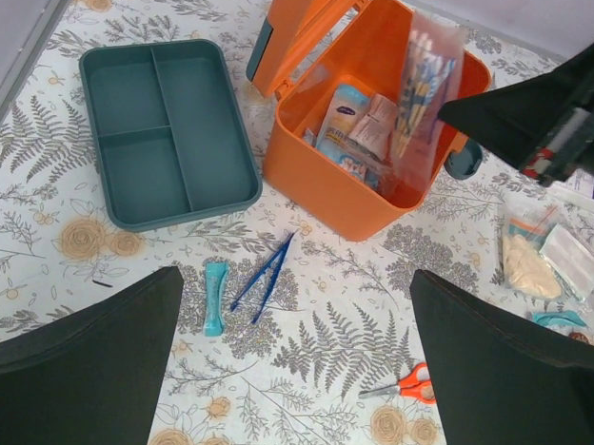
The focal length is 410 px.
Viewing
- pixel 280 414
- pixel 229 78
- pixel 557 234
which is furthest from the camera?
pixel 557 234

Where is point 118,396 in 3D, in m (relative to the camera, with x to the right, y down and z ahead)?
(-0.043, 0.043, 0.099)

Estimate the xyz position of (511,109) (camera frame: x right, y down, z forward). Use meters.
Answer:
(0.151, -0.080, 0.285)

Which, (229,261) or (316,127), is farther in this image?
(316,127)

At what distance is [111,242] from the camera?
415 mm

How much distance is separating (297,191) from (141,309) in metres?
0.34

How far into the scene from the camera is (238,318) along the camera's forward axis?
1.374ft

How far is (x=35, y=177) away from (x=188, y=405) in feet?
0.91

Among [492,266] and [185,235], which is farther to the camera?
[492,266]

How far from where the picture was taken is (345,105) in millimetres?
523

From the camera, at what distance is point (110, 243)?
1.360 ft

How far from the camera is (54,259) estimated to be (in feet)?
1.31

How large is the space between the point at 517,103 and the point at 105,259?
38.7 centimetres

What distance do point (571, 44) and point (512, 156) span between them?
0.54m

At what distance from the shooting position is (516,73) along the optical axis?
24.66 inches

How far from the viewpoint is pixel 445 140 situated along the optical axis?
41.7 cm

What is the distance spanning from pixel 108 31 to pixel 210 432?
0.46 m

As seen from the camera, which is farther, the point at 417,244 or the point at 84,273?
the point at 417,244

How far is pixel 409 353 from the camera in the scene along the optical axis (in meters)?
0.45

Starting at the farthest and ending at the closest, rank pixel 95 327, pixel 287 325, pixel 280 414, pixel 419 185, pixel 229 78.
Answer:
1. pixel 229 78
2. pixel 287 325
3. pixel 280 414
4. pixel 419 185
5. pixel 95 327

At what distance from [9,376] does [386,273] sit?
17.11 inches

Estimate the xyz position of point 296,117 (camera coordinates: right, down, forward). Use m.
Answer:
(0.000, -0.121, 0.472)

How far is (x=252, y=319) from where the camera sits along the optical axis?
0.42 meters
